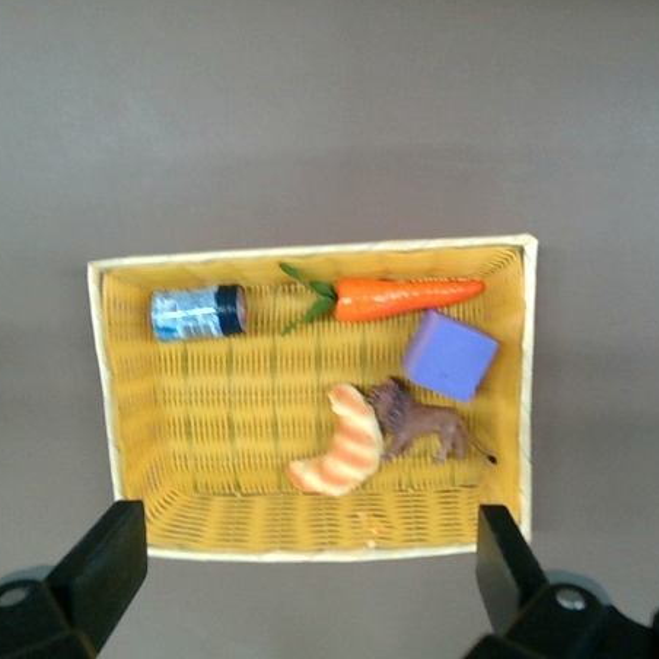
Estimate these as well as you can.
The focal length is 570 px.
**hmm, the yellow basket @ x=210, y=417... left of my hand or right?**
left

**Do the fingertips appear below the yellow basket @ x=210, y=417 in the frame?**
yes

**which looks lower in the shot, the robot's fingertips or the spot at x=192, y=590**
the spot at x=192, y=590

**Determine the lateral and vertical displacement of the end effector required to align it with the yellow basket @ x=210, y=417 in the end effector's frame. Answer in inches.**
left by 5.2; down by 3.7

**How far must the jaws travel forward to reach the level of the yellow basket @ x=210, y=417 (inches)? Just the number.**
15.7

